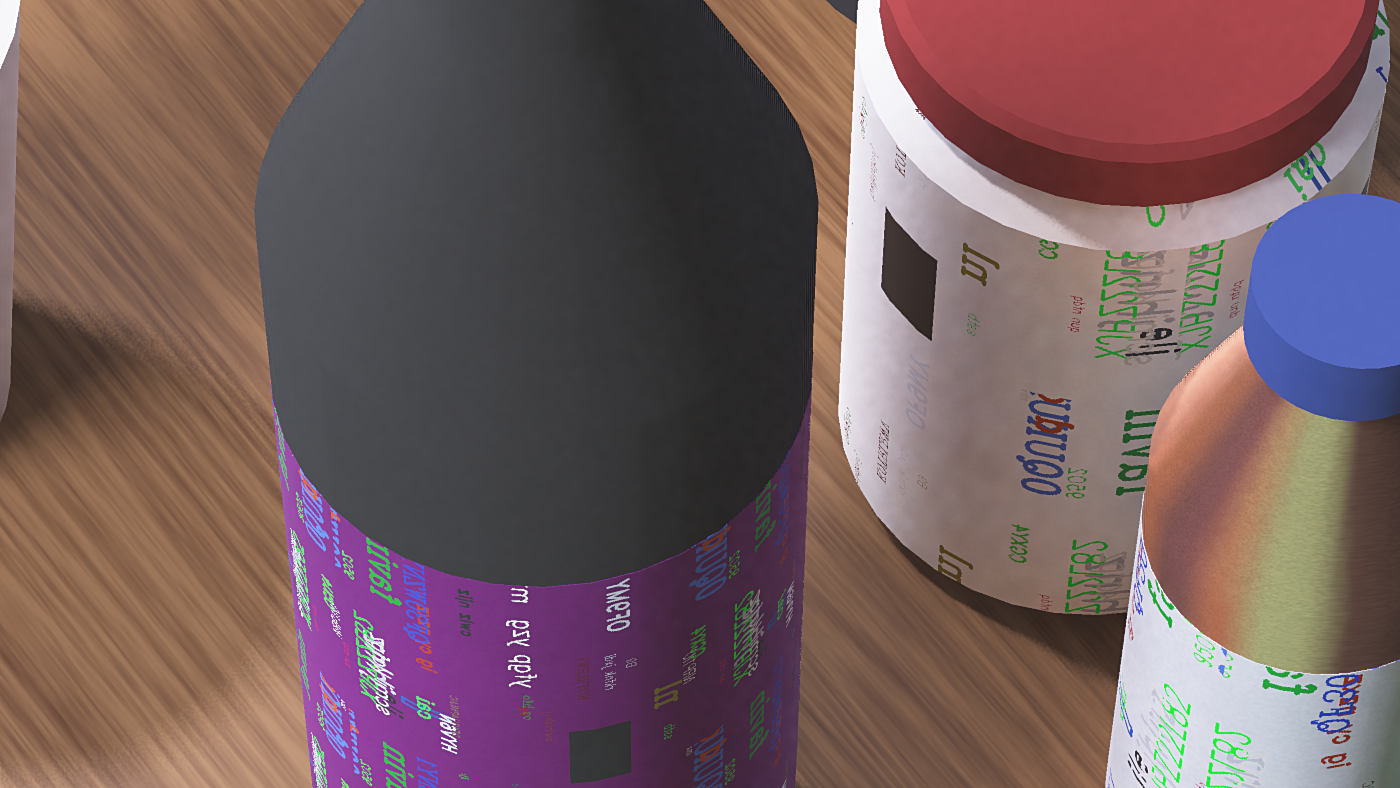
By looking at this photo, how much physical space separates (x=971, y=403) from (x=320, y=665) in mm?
129

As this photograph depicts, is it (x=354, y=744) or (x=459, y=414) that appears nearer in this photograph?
(x=459, y=414)

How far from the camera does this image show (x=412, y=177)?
2.322 ft

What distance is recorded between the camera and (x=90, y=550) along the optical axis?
93.4cm

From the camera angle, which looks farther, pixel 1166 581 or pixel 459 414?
pixel 1166 581

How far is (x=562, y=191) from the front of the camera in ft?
2.309

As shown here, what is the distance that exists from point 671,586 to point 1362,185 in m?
0.158

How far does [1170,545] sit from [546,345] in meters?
0.131

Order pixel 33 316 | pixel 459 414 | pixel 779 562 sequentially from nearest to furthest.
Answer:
pixel 459 414 < pixel 779 562 < pixel 33 316

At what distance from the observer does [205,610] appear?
3.043 feet

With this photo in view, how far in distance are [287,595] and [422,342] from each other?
0.217m

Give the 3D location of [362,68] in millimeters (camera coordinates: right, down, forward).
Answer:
(-43, -42, 712)

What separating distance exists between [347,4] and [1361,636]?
0.274m

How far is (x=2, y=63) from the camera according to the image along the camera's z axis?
858 millimetres

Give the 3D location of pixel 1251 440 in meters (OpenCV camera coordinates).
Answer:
(0.079, 0.007, 0.789)

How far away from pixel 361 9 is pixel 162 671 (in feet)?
0.744

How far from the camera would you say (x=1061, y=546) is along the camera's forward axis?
0.904 metres

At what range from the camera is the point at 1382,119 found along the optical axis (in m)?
0.987

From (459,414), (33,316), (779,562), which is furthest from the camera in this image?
(33,316)

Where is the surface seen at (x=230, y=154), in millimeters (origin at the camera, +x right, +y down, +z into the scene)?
(-83, -42, 981)

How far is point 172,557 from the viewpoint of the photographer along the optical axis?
93.3 centimetres

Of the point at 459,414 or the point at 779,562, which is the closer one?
the point at 459,414

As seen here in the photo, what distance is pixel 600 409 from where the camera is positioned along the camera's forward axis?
2.371ft
